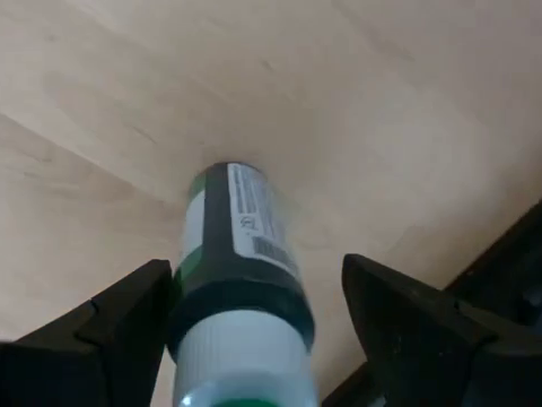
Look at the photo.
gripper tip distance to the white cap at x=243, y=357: 4.5 cm
